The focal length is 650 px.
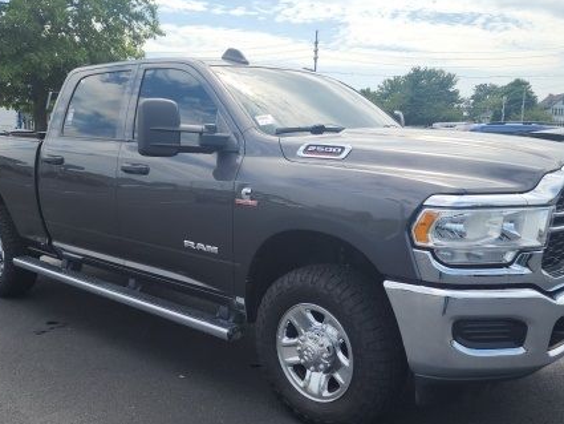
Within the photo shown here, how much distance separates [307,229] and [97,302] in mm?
3336

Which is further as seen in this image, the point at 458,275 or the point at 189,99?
the point at 189,99

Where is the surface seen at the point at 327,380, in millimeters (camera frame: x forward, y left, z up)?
(3378, -236, -882)

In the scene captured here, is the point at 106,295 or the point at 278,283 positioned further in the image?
the point at 106,295

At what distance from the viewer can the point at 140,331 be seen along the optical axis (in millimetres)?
5156

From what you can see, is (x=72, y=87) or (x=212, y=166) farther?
(x=72, y=87)

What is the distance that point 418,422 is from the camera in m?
3.54

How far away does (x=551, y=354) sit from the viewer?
116 inches

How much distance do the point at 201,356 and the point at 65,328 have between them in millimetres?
1291

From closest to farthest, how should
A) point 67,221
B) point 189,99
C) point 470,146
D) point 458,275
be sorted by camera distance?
point 458,275 → point 470,146 → point 189,99 → point 67,221

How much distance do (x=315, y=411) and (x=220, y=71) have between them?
7.25 ft

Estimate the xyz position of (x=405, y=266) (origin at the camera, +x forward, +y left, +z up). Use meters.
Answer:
(2.95, -0.56, -0.25)

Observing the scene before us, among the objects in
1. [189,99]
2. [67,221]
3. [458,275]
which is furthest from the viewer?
[67,221]

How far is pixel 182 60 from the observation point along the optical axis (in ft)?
14.3

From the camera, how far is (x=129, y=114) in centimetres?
465

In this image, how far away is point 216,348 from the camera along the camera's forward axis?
4770 mm

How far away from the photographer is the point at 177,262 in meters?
4.18

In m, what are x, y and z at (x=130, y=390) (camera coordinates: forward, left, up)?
(3.98, 0.93, -1.09)

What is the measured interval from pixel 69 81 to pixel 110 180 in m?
1.35

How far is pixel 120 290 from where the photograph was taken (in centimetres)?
455

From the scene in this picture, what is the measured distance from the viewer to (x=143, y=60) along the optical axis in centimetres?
472

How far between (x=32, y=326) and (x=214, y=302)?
1978 millimetres

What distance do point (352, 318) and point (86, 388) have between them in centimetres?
185
